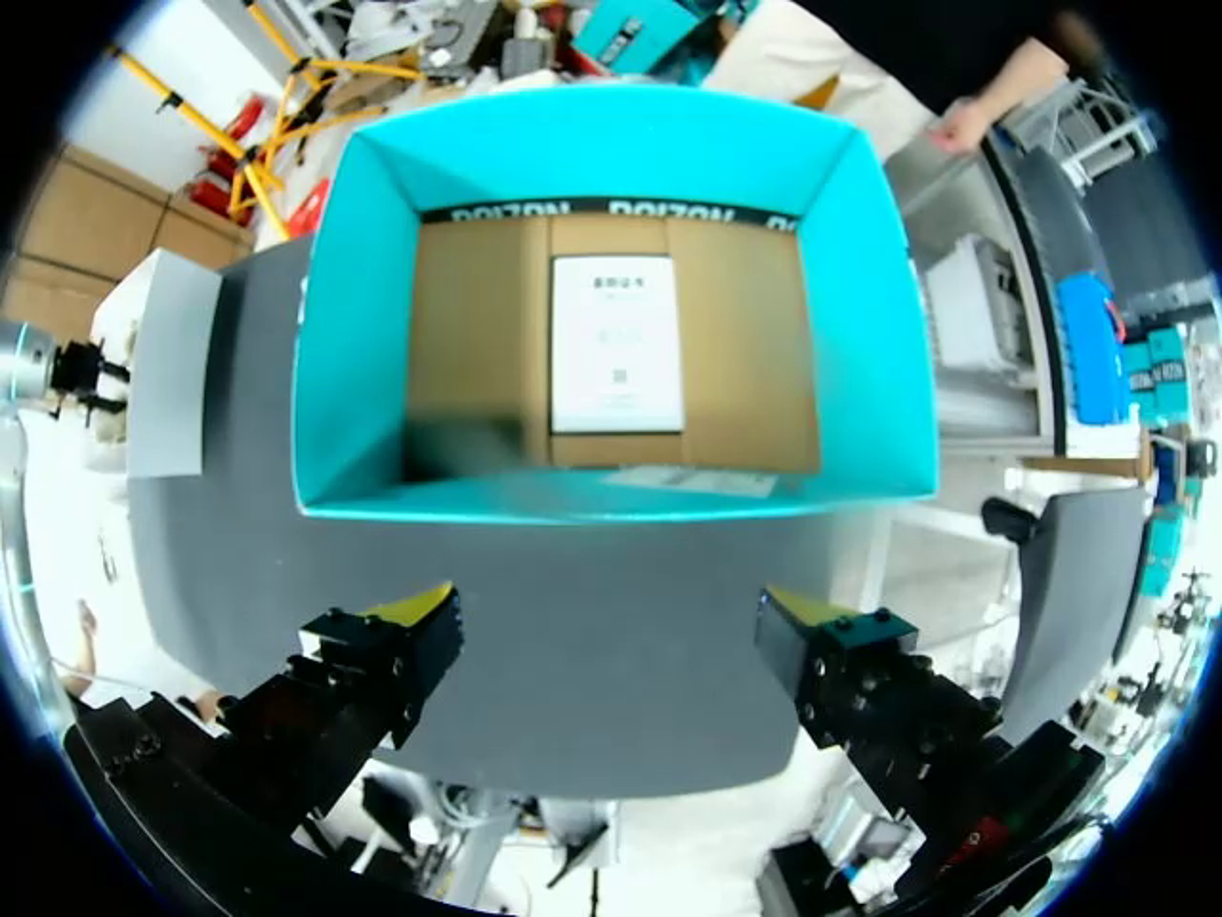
The true width of the white printed sheet at (617, 346) is 0.111 m.
The camera's distance to the white printed sheet at (617, 346) comes out to 0.345 m.
